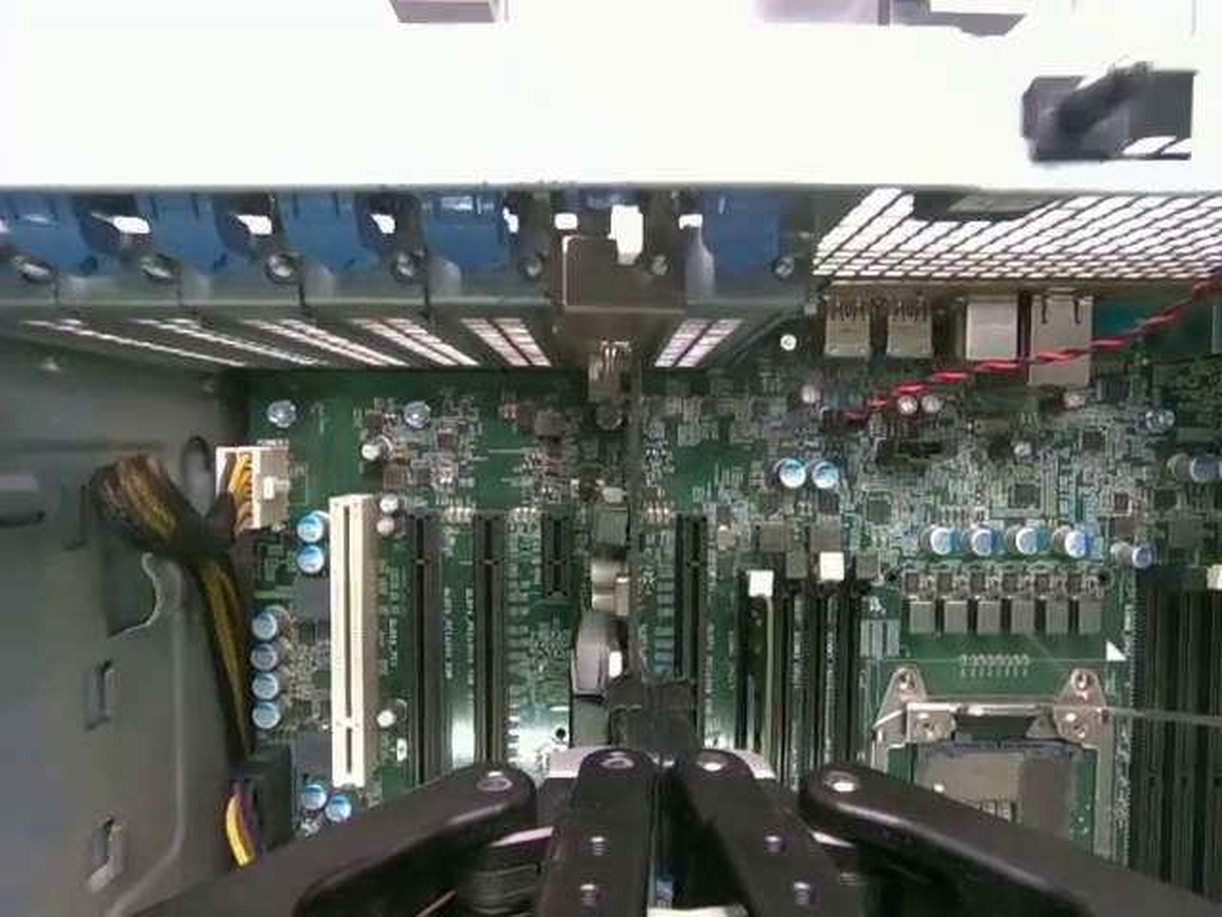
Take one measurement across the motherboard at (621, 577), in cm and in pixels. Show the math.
Actual size ≈ 27.5 cm
Edge pixels: (257, 566), (1141, 595)
Size in the image = √((1141 - 257)² + (595 - 566)²) = 884 px
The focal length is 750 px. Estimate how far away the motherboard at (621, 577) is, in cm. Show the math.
Depth = focal length × actual size / size in the image = 750 × 27.5 / 884 = 23.3 cm
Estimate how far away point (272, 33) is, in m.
0.078
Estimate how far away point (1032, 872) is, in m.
0.081
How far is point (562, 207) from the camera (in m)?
0.119
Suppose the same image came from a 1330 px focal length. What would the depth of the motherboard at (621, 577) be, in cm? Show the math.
Depth = focal length × actual size / size in the image = 1330 × 27.5 / 884 = 41.4 cm
